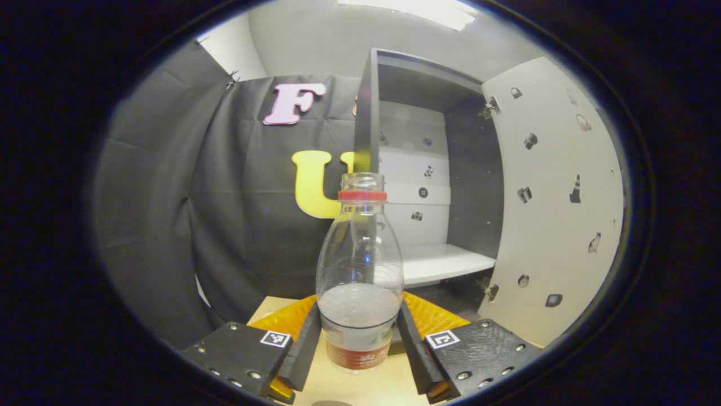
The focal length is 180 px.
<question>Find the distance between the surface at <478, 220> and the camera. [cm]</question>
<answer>The depth of the surface at <478, 220> is 49.4 cm.</answer>
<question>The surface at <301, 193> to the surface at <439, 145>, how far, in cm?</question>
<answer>The surface at <439, 145> lies at a distance from the surface at <301, 193> of about 62.4 cm.</answer>
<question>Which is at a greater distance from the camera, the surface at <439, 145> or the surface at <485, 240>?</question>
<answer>Of the surface at <439, 145> and the surface at <485, 240>, the more distant from the viewpoint is the surface at <439, 145>.</answer>
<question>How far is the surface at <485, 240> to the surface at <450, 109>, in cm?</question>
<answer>Measured point to point, the surface at <485, 240> and the surface at <450, 109> are 60.3 cm apart.</answer>
